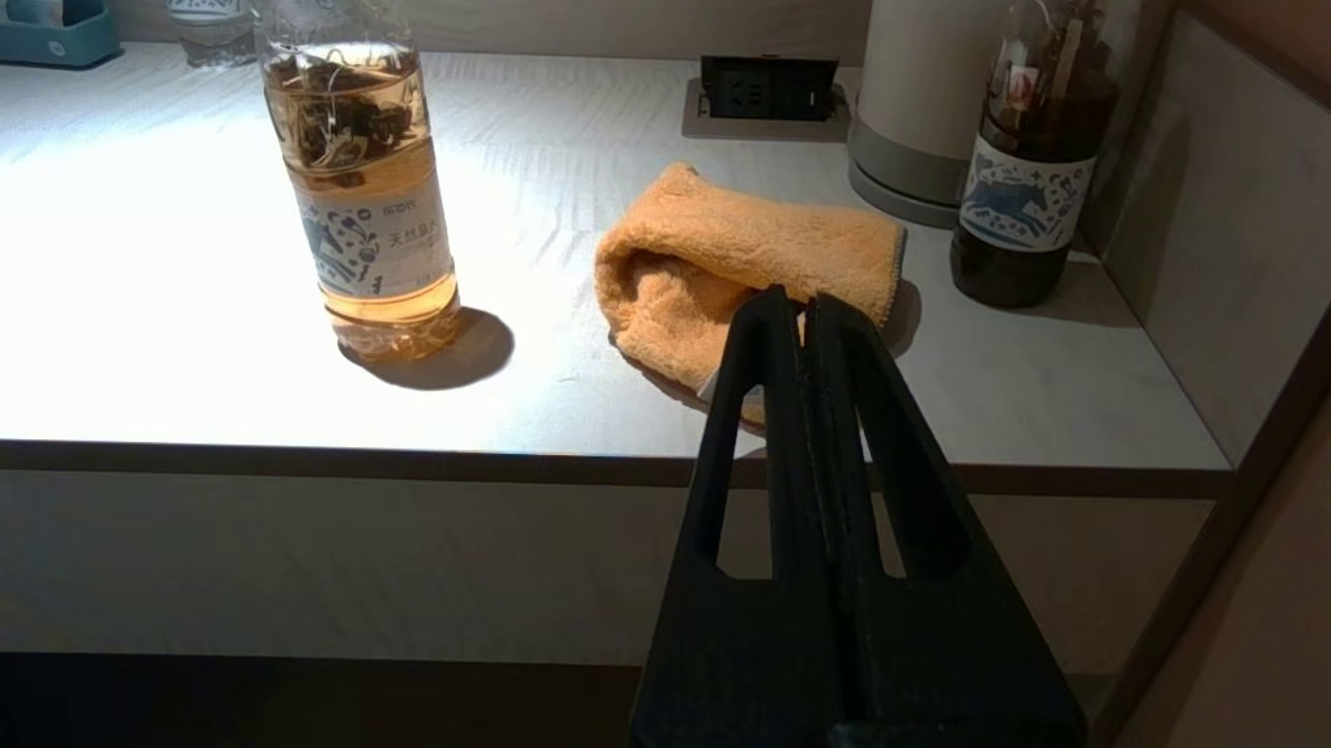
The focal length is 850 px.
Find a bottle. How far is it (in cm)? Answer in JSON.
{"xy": [1071, 24], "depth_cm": 38.5}
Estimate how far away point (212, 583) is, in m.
0.429
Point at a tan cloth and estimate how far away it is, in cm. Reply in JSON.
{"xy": [705, 243], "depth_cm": 41.8}
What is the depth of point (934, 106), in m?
0.509
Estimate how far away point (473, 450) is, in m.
0.378
